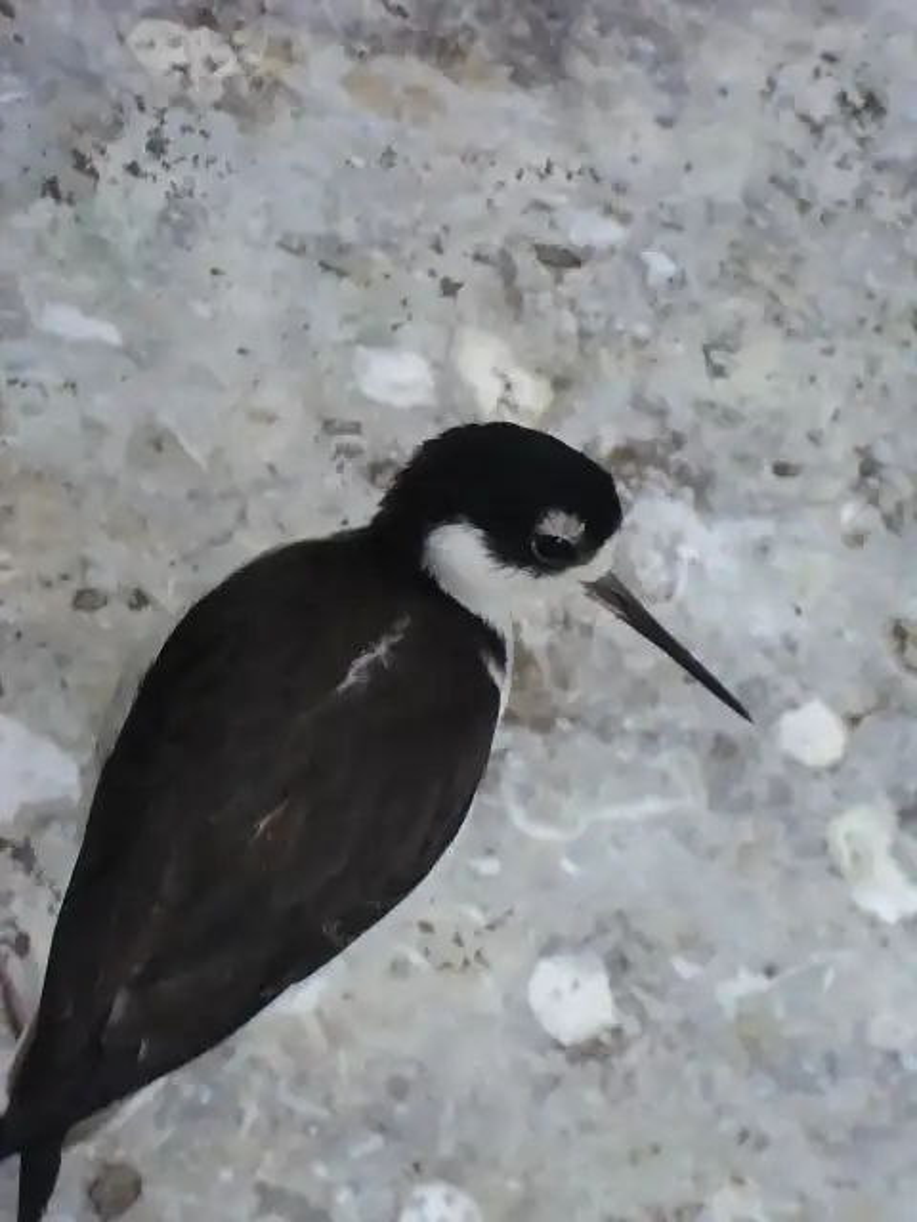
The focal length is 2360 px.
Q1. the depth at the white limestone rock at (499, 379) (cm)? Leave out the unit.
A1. 61.7

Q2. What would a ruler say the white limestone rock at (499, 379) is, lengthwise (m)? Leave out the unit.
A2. 0.030

